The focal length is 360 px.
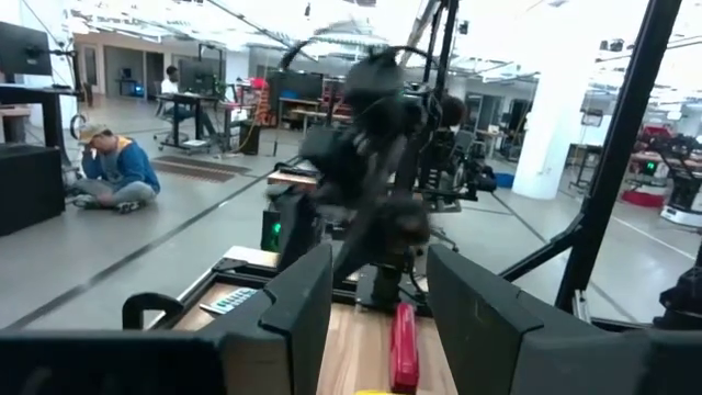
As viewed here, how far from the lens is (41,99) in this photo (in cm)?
341.9

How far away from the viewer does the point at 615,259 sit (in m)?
3.63

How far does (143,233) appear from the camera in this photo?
3.02 metres

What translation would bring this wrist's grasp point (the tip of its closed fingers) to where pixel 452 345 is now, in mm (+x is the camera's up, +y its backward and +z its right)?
(-16, 24, 14)

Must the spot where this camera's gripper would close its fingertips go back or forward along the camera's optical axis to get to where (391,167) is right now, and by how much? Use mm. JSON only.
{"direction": "forward", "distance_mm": 263}

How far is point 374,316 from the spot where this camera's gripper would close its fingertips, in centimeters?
63.4

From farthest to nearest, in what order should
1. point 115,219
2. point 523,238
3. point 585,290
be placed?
1. point 523,238
2. point 115,219
3. point 585,290

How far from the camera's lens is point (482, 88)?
535.2 cm

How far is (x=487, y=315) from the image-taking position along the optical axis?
69 millimetres

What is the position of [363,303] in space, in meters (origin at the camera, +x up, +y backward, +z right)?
(-0.208, -0.719, 0.021)

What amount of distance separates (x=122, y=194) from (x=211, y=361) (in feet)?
12.98

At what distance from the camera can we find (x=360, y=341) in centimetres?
62.8

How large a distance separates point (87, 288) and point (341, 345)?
2270 mm

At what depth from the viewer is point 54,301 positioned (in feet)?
6.61

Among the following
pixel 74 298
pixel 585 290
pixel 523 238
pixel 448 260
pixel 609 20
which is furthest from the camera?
pixel 609 20

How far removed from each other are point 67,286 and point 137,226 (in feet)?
3.37

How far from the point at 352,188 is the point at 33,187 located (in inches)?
140.27

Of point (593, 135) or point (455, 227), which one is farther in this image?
point (593, 135)

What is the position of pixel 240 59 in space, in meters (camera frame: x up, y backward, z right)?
(2.191, -5.507, -1.750)

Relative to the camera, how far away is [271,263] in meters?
0.84

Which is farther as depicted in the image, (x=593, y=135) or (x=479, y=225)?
(x=593, y=135)

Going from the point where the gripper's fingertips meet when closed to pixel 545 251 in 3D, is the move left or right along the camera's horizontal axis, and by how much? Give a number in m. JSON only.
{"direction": "right", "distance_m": 0.358}

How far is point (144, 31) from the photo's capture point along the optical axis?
5247 millimetres

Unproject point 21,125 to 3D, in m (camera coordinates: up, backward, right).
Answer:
(0.684, -3.212, -3.031)

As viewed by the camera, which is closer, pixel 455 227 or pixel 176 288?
pixel 176 288

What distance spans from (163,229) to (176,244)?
33.4 cm

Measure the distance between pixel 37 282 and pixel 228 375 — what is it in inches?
114.24
